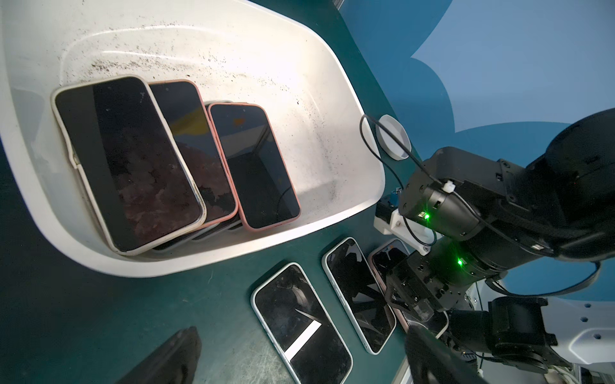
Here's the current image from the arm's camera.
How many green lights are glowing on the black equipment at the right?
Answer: Two green lights.
How far past the fingertips, in the pointing direction, is the cream storage box at 299,83? Answer in a sentence.
Answer: Projected onto the approach axis, the distance from the fingertips to the cream storage box at 299,83 comes to 36.3 cm.
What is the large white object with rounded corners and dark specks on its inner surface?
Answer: It is an open plastic bin.
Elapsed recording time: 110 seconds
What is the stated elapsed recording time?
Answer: 110 seconds.
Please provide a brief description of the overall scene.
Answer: A dark green surface holds a white container with rounded corners, and several smartphones rest inside it. More smartphones lie on the surface beside the container. Black robotic equipment with cables and green indicator lights is visible on the right.
how far left-right is the cream storage box at 299,83 relative to the hand
Answer in a sentence.
Answer: I need to move sideways to line up with the cream storage box at 299,83, and the move is 0.6 cm to the left.
